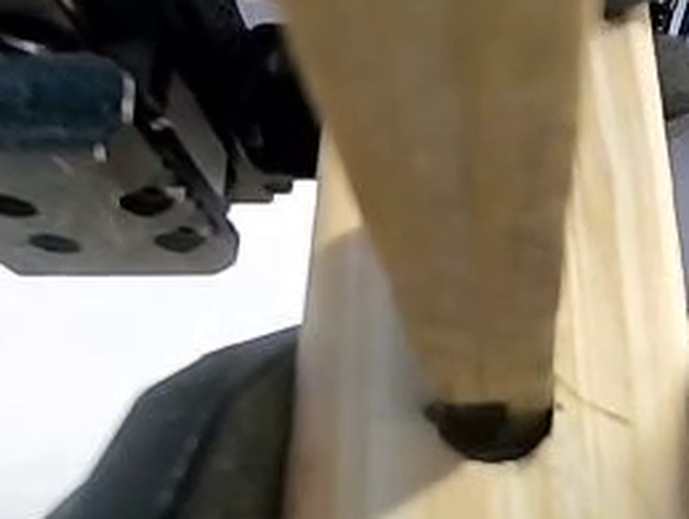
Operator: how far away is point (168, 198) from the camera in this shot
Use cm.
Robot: 12.8
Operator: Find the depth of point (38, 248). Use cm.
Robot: 14.3
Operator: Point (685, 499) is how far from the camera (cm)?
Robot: 7.3
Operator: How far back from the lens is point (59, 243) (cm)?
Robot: 14.1
